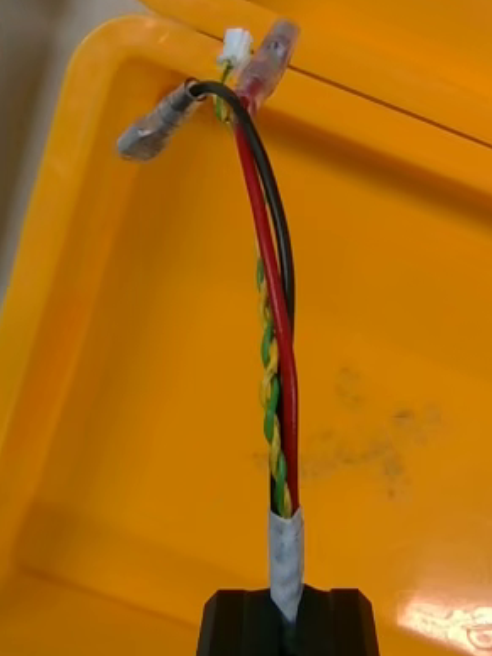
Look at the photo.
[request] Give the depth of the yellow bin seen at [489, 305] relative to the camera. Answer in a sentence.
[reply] The yellow bin seen at [489, 305] has a depth from the camera of 0.311 m.
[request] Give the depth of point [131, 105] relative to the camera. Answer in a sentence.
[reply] Point [131, 105] has a depth from the camera of 0.259 m.
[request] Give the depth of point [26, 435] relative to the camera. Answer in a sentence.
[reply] Point [26, 435] has a depth from the camera of 0.318 m.
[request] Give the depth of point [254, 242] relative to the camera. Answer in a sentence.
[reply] Point [254, 242] has a depth from the camera of 0.314 m.
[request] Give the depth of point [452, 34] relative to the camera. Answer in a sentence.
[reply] Point [452, 34] has a depth from the camera of 0.279 m.
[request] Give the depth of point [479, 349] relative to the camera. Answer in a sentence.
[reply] Point [479, 349] has a depth from the camera of 0.317 m.
